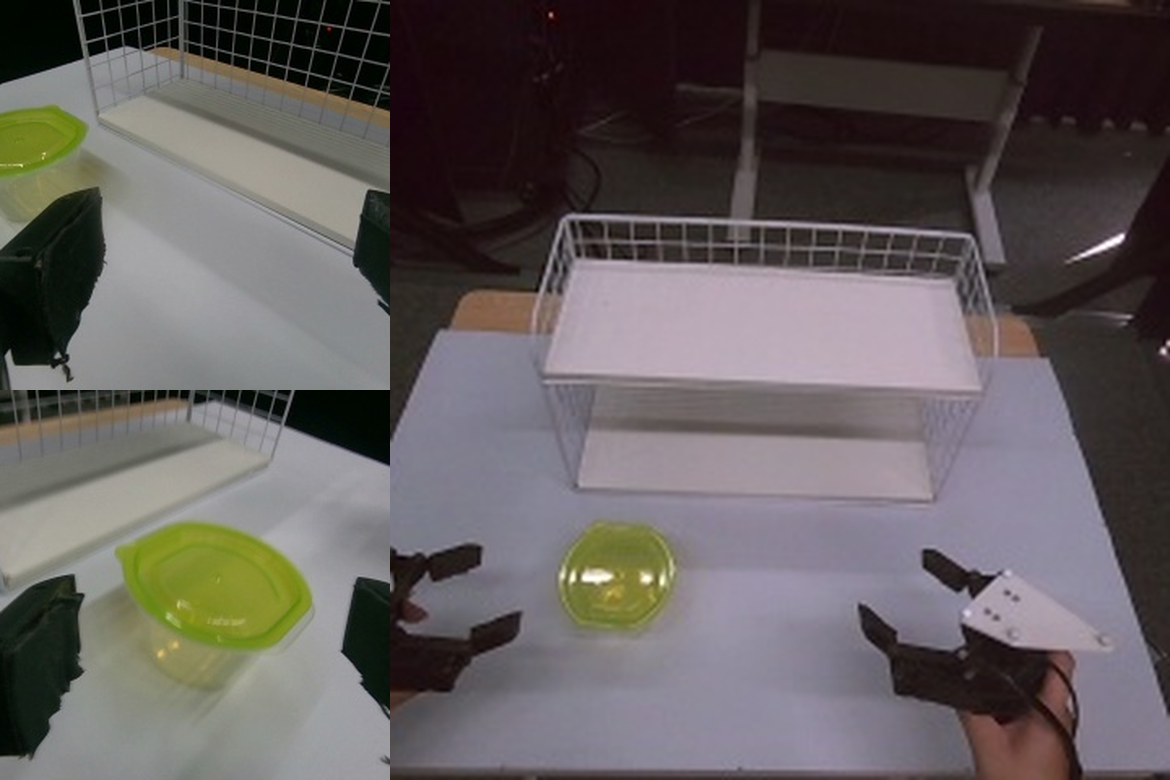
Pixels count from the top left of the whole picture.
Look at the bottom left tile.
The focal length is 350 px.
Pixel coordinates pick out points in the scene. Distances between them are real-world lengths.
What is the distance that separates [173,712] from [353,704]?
11.8cm

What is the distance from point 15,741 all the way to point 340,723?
0.667 feet

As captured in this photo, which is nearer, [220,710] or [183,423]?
[220,710]

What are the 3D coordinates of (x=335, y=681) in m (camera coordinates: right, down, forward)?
(0.095, 0.065, 0.242)

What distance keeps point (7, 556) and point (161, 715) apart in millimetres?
161

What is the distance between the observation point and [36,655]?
0.071 metres

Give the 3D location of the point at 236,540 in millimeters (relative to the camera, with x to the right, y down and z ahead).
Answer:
(27, -30, 238)

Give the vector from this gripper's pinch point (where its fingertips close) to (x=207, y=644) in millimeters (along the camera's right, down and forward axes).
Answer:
(1, 20, 53)

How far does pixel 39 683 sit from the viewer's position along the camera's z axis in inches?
2.87

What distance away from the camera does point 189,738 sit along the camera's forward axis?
193 mm

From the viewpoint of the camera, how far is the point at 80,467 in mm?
375

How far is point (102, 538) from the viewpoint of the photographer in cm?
29.7

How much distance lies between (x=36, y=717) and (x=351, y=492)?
50.5 centimetres

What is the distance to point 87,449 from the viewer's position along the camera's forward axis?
412mm

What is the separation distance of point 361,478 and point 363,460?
90 millimetres

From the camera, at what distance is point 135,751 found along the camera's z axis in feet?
0.600

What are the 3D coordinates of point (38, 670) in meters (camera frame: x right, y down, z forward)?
(-0.033, 0.018, 0.072)

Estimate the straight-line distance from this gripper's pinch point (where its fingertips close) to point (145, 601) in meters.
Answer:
0.070

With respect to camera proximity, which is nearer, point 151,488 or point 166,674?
point 166,674

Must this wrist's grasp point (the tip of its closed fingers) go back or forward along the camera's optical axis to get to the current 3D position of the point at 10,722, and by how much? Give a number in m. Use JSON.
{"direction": "back", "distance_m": 0.048}

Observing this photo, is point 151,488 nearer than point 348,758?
No

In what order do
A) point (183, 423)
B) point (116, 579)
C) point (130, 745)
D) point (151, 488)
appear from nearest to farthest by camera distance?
1. point (130, 745)
2. point (116, 579)
3. point (151, 488)
4. point (183, 423)

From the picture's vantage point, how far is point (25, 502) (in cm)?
30.6

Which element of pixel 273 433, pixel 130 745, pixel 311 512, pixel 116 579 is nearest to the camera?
pixel 130 745

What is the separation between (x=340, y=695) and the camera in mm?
235

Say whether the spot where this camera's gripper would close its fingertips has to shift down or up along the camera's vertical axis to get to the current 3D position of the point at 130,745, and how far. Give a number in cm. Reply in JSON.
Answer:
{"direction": "down", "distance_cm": 7.7}

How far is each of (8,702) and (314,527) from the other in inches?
15.12
